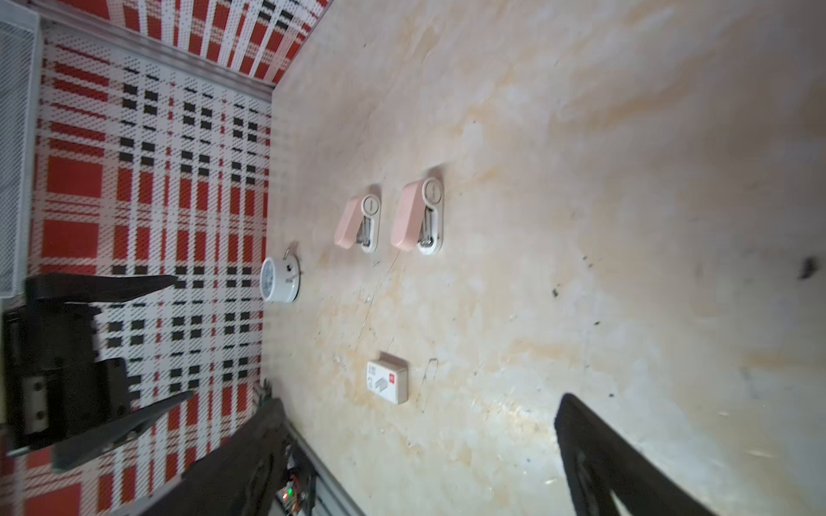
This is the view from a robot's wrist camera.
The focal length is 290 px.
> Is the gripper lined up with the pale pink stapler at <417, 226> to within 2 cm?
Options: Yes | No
Yes
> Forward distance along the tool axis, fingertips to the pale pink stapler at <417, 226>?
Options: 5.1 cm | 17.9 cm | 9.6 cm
17.9 cm
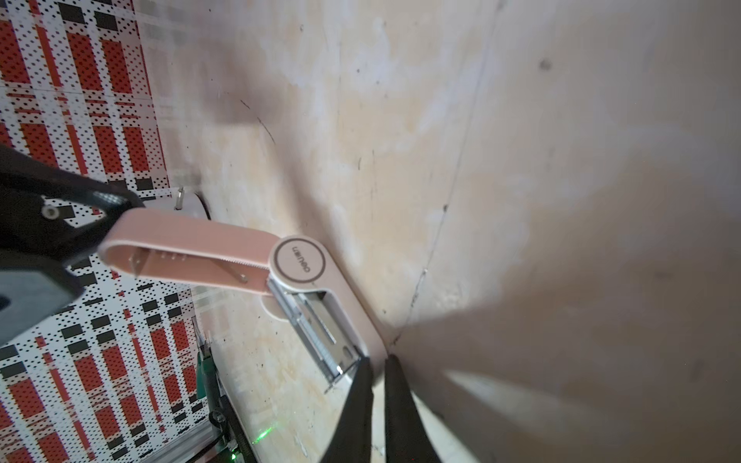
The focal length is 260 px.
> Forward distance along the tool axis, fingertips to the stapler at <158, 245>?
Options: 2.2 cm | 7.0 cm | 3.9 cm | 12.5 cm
2.2 cm
